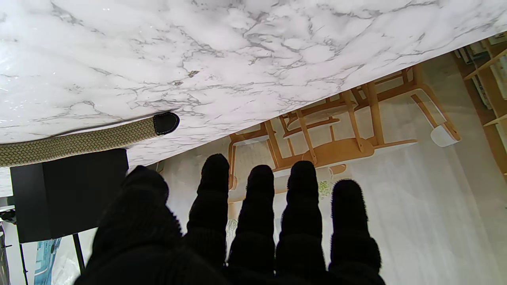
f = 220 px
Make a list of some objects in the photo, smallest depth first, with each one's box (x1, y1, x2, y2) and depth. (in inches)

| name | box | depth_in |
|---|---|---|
| beige woven belt | [0, 112, 179, 167] | 11.2 |
| black box | [10, 149, 128, 243] | 13.8 |
| wooden bookshelf | [453, 40, 507, 182] | 18.2 |
| book | [472, 75, 492, 110] | 18.7 |
| book | [469, 42, 487, 55] | 18.9 |
| book | [458, 48, 473, 64] | 19.2 |
| green plant | [318, 180, 332, 200] | 22.4 |
| wooden chair | [229, 65, 460, 189] | 22.7 |

